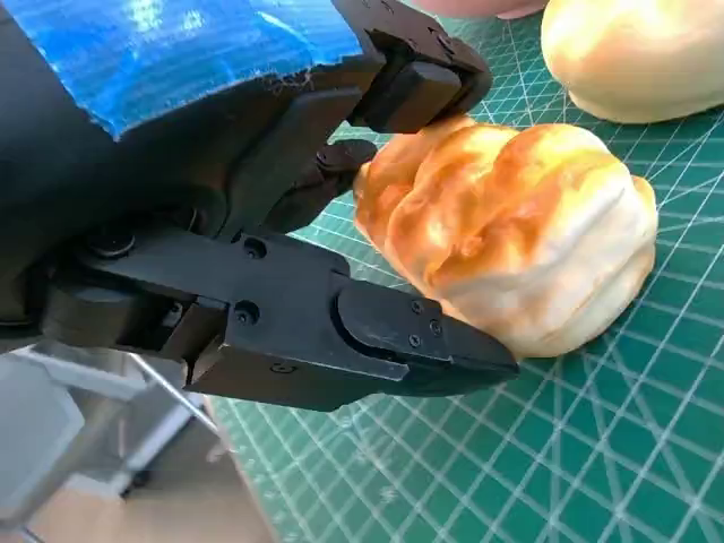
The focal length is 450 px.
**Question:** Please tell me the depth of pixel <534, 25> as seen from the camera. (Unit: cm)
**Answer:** 24.1

